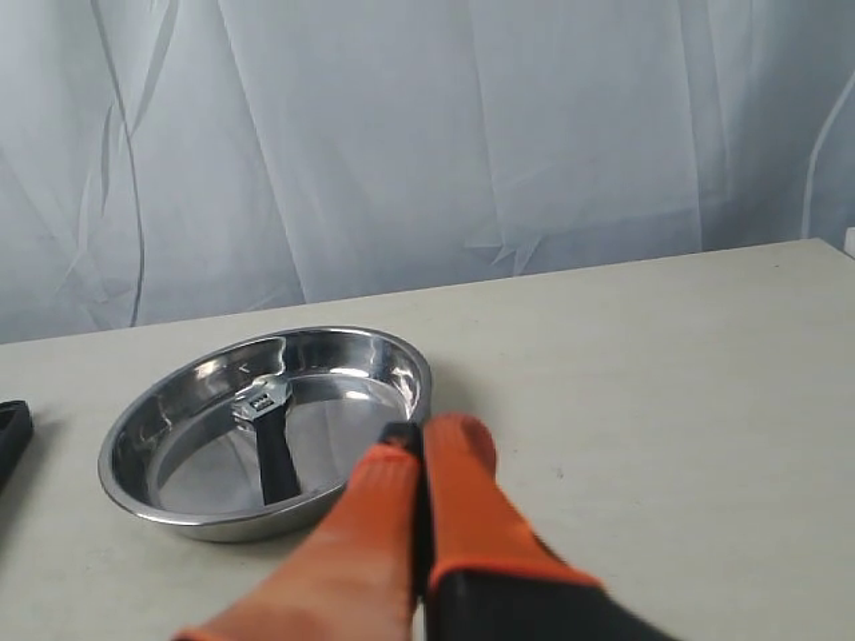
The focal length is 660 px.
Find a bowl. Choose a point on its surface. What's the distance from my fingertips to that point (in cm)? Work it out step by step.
Where the fingertips would meet: at (422, 468), depth: about 12.0 cm
Bowl: at (179, 461), depth: about 48.7 cm
Ahead = object depth - fingertip depth = 48.7 - 12.0 = 36.7 cm
Right of the fingertips: about -18.0 cm
Down from the fingertips: about 9.2 cm
Distance = sqrt(ahead^2 + right^2 + down^2) = sqrt(36.7^2 + (-18.0)^2 + 9.2^2) = 41.9 cm
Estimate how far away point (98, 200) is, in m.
0.78
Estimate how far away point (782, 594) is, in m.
0.31
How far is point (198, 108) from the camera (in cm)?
72.5
